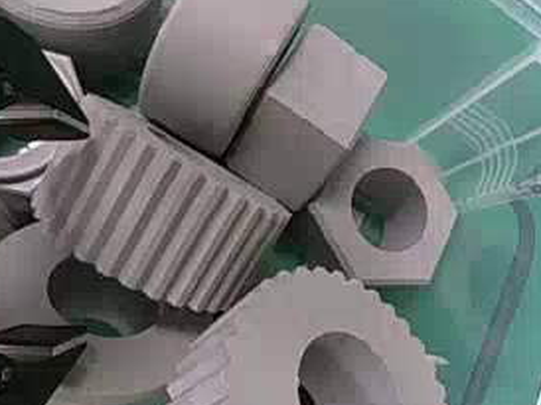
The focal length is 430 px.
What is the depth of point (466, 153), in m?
0.272
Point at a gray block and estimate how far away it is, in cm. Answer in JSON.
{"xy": [299, 137], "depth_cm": 20.2}
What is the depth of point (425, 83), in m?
0.249
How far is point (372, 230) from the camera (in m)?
0.298
